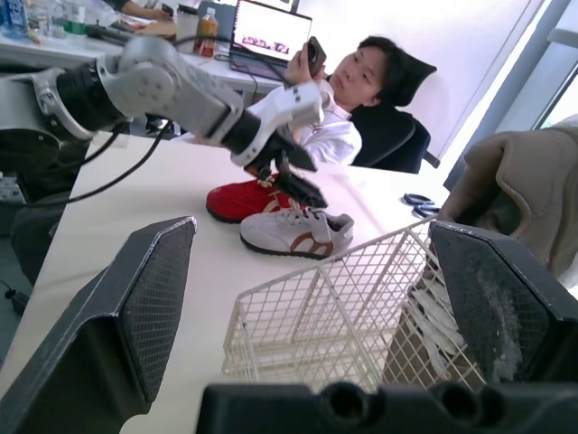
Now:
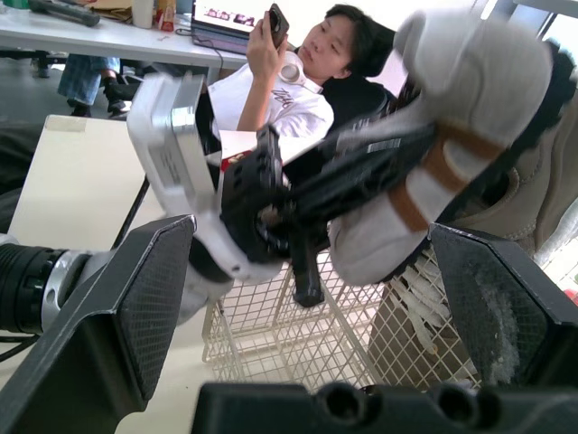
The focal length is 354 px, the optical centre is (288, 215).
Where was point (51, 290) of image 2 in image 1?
hidden
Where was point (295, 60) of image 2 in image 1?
[327, 87]
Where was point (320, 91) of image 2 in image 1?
[348, 118]
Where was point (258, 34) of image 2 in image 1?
[296, 64]
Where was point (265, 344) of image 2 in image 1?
[282, 360]
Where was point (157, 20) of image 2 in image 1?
[198, 46]
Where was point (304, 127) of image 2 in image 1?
[332, 152]
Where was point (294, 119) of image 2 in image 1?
[323, 145]
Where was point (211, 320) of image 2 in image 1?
[233, 332]
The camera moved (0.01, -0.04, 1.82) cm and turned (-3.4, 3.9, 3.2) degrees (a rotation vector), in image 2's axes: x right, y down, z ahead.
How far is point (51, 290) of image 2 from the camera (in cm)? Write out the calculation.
In image 1: hidden, so can't triangulate
Depth by eye ≈ 20.6 cm
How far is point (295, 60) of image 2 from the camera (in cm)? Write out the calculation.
In image 1: (327, 87)
Lens distortion: small
With the camera's turn undone = (327, 87) rotated by (3.4, -3.9, -3.2) degrees = (295, 62)
Parallax in y = 62 - 60 = 2 px, too small to triangulate
Depth by eye ≈ 95.0 cm
